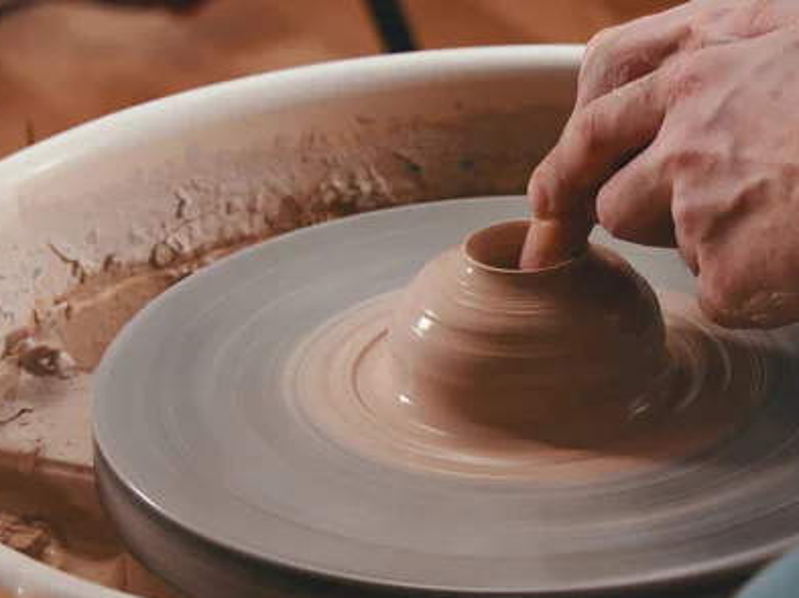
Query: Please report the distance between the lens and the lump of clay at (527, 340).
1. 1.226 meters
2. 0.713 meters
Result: 2
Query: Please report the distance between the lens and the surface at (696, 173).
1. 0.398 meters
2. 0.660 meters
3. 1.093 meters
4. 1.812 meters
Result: 2
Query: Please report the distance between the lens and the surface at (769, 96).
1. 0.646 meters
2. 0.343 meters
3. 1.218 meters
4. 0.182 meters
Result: 1
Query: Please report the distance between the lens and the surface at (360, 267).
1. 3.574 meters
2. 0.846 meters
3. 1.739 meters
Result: 2
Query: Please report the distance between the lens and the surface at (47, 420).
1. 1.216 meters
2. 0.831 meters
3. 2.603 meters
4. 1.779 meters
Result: 2
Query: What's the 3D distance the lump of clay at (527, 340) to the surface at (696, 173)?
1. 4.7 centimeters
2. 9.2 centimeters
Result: 2
